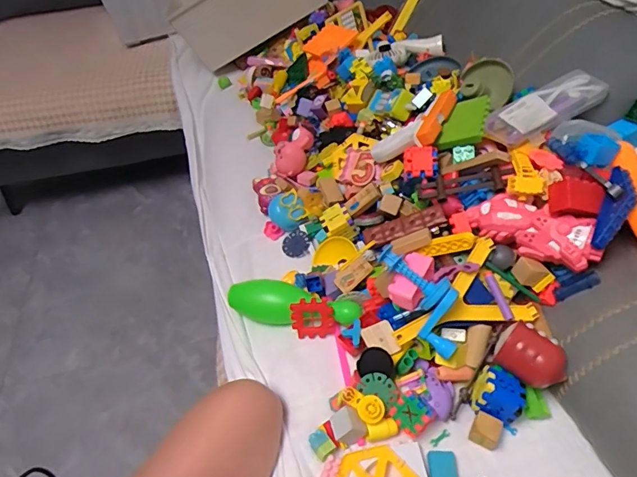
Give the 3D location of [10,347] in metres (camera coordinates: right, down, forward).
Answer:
(-0.812, 0.289, 1.183)

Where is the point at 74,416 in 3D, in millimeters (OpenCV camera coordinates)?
(-559, 409, 1029)

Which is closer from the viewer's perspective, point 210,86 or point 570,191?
point 570,191

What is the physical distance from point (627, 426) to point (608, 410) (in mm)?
22

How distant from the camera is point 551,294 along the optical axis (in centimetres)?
60.8

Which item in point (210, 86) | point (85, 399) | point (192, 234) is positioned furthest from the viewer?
point (192, 234)

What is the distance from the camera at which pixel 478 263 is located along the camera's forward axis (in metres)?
0.595

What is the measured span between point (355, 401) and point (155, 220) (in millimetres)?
1109

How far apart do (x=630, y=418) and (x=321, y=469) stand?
35.2 centimetres

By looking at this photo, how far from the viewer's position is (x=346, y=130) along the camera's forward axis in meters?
0.859

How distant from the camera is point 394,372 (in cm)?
60.9

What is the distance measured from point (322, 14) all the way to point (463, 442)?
1056 mm

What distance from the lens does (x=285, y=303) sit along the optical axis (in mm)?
677

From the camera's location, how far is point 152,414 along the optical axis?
1.039 metres

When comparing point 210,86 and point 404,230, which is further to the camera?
point 210,86

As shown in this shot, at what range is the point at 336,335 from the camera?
25.91 inches

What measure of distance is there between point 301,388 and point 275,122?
0.638 m

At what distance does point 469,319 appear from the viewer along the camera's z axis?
59.2 centimetres

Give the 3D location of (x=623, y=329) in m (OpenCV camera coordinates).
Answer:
(0.357, 0.106, 0.525)

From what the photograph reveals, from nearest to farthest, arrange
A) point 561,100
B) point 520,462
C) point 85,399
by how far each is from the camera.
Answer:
point 520,462 < point 561,100 < point 85,399

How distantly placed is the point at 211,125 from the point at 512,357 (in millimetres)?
891

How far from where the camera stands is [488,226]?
0.622 metres

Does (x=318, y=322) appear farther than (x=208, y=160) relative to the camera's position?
No
